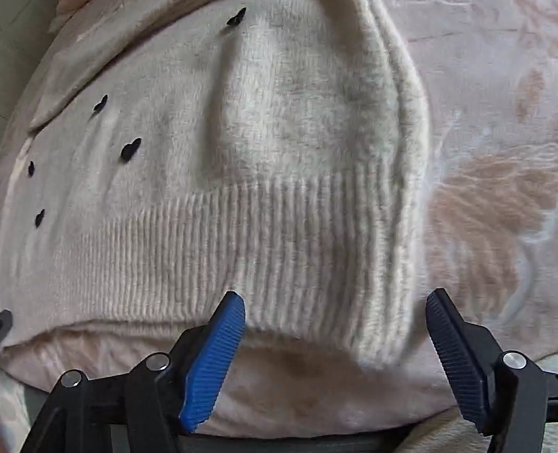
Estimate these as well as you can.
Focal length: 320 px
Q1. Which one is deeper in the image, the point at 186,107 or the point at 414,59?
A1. the point at 186,107

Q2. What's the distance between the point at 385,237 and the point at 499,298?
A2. 5.2 cm

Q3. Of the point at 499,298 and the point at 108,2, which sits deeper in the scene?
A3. the point at 108,2

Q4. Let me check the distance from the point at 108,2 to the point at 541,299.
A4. 90.2 cm

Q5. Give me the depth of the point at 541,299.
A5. 9.1 cm

